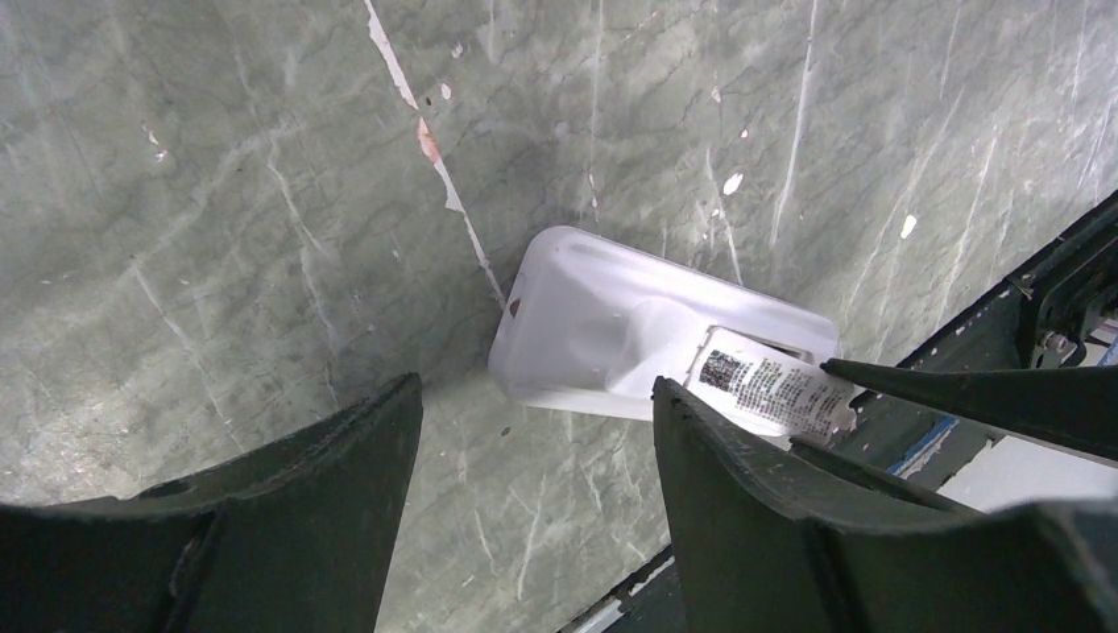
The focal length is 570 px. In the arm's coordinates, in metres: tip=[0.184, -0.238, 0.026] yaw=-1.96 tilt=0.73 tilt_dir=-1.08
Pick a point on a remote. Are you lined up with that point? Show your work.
Remote: at (600, 330)
Where the gripper would land if lowered vertically: (534, 386)
Offset right in the image ≈ 0.017 m
Offset up in the image ≈ 0.014 m
Image right, in the arm's axes = (cos(yaw), sin(yaw)) = (cos(-1.96), sin(-1.96)) = (-0.379, -0.925)
Image up, in the arm's axes = (-sin(yaw), cos(yaw)) = (0.925, -0.379)
Move = offset right * image right + offset up * image up = 0.017 * (-0.379, -0.925) + 0.014 * (0.925, -0.379) = (0.007, -0.021) m
New position = tip + move = (0.184, -0.238) + (0.007, -0.021) = (0.191, -0.259) m
Length of the move = sqrt(0.007^2 + (-0.021)^2) = 0.022 m
Lined up (within 0.02 m)? 0.022 >= 0.02, so no
